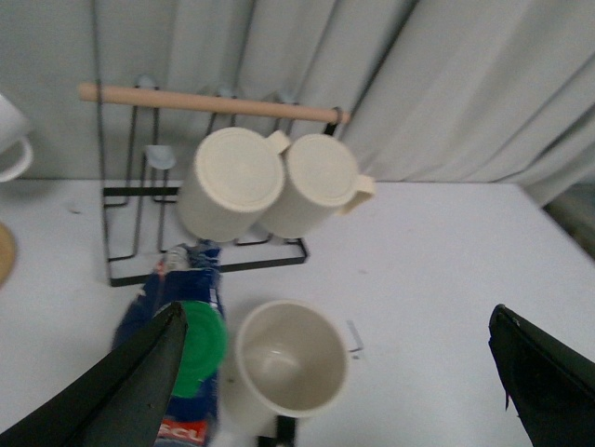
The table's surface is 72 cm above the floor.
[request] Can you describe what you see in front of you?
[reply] I see a white table with a black wire rack topped by a wooden bar, and two cream mugs on the rack. In front of it are another pale cup and a shiny, mostly dark blue packet. Pale draped fabric hangs behind the table, and dark gripper fingers show at the lower edges of my view.
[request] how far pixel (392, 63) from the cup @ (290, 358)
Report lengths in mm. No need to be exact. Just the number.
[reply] 344
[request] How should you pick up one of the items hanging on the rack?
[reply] Grip it gently but firmly and ease it clear of the rack without knocking its neighbour.
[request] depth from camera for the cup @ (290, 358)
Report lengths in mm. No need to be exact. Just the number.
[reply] 366
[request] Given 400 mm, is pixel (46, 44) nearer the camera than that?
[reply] yes
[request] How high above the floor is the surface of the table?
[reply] 72 cm
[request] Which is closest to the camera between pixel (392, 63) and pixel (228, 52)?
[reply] pixel (228, 52)
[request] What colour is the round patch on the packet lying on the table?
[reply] Green
